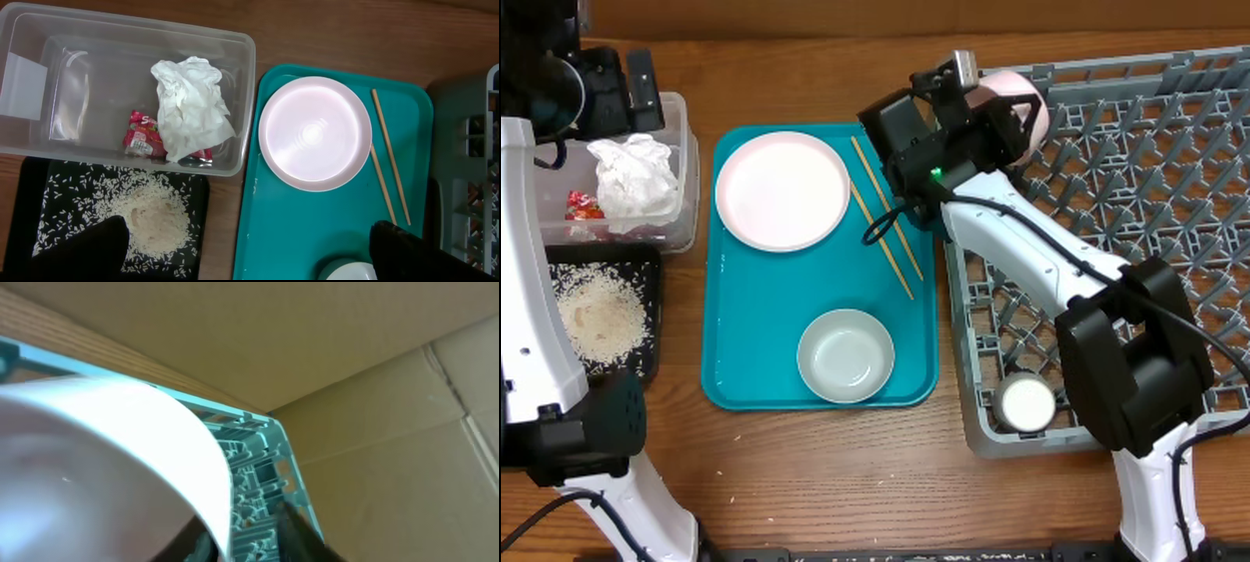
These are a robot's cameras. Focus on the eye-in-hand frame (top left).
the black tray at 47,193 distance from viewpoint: 0.391 m
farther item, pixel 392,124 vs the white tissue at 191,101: pixel 392,124
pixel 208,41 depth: 0.347 m
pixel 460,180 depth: 0.379 m
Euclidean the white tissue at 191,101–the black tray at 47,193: 0.271 m
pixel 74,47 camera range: 0.400 m
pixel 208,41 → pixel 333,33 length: 0.231 m
